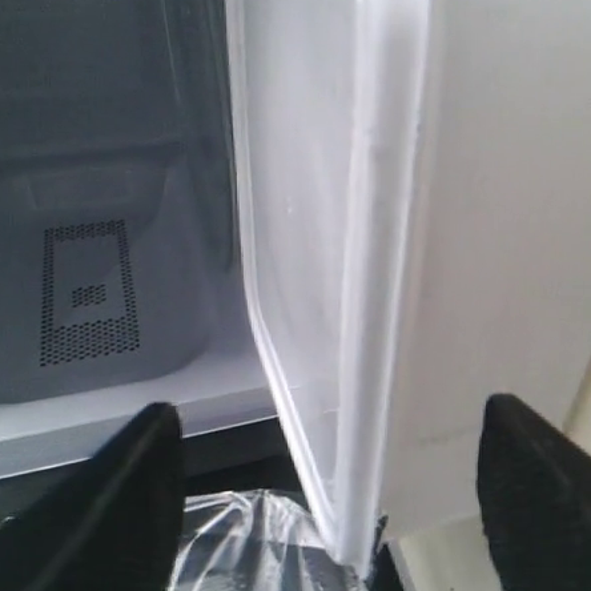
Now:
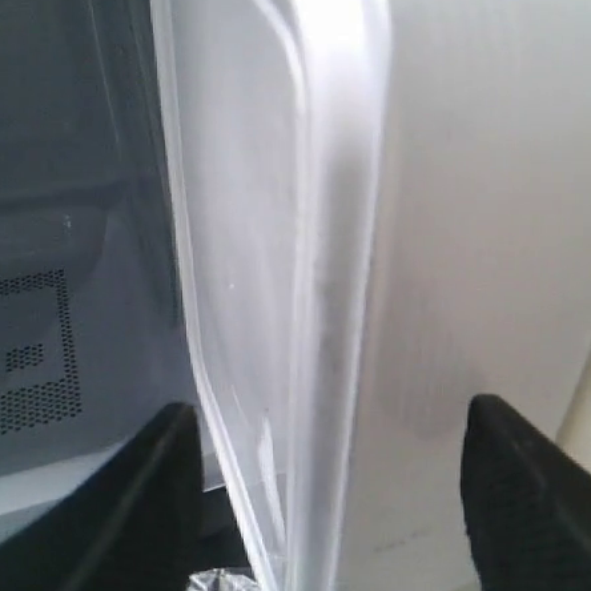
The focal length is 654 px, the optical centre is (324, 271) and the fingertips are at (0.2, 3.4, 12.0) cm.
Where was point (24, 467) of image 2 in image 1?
[89, 390]
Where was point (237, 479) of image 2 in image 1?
[290, 410]
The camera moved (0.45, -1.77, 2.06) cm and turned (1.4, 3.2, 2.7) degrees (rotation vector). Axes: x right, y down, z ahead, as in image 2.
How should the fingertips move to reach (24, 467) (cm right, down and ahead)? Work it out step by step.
In image 1: (89, 390)
Lens distortion: small
Corrected for the turn = (89, 390) rotated by (-1.4, -3.2, -2.7) degrees = (52, 422)
Disparity in y = 422 − 467 = -45 px
Pixels from centre = 422 − 271 = 151 px
Depth = (focal length × move down − pixels from centre × move ahead) ÷ disparity = (654 × (-1.77) − 151 × 2.06) ÷ (-45) = (-1157.58 − 311.06) ÷ (-45) = -1468.64 ÷ (-45) = 32.6 cm
Right of the camera ≈ -14.8 cm
Down from the camera ≈ 9.7 cm
Offset = (right, down, depth) − fingertips = (-14.8, 9.7, 32.6) − (0.2, 3.4, 12.0) = (-15.0, 6.3, 20.6) cm
Between the fingers? no
